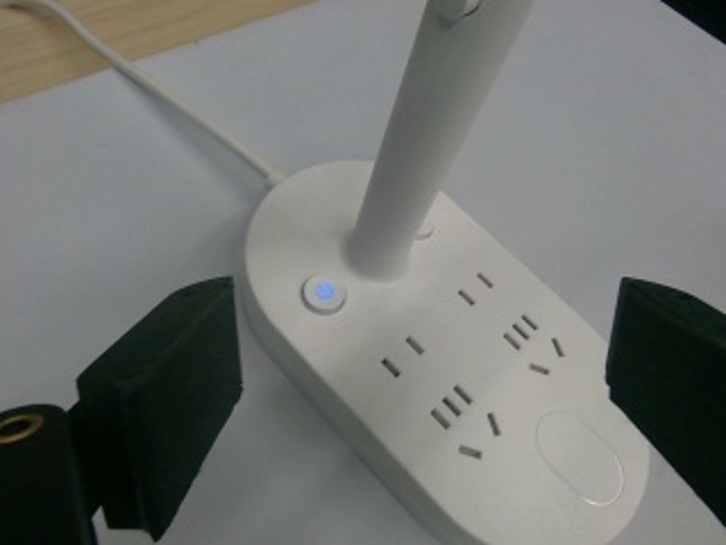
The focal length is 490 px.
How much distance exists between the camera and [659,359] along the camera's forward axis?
0.08 metres

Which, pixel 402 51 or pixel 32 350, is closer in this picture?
pixel 32 350

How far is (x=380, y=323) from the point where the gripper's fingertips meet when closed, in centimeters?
6.9

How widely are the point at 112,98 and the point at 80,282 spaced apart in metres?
0.10

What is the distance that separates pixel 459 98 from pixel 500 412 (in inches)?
4.30

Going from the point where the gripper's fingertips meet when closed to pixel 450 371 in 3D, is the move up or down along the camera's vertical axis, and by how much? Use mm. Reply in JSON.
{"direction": "down", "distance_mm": 28}

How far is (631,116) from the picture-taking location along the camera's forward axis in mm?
331

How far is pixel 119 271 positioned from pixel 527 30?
0.32 meters

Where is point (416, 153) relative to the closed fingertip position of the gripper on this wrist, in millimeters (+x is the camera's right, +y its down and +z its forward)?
(2, -41, 24)

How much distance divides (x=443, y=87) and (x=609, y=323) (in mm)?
175

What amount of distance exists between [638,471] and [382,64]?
25.4 cm

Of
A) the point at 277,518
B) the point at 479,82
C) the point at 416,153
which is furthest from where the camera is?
the point at 277,518

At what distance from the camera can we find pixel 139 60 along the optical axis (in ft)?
0.87

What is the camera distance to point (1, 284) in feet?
0.63

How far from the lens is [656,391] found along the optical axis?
8.5cm

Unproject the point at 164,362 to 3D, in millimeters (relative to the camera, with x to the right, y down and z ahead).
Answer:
(-28, 12, 69)

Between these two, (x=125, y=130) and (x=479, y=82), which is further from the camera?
(x=125, y=130)

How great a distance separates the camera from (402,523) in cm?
17.7

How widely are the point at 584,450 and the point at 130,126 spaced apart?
243 millimetres

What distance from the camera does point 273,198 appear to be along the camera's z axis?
0.656ft

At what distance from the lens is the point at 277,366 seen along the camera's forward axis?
0.20 meters

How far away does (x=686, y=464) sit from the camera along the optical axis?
79mm

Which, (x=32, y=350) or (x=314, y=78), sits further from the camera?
(x=314, y=78)

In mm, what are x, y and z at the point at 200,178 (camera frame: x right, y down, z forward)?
(-76, -44, 234)

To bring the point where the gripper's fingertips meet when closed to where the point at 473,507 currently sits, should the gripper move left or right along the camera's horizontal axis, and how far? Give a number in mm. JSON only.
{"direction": "right", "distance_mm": 22}

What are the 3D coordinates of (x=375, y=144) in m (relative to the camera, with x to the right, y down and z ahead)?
(0.007, -0.070, 0.269)

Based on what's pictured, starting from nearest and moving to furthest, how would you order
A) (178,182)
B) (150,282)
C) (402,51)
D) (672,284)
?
(150,282)
(178,182)
(672,284)
(402,51)
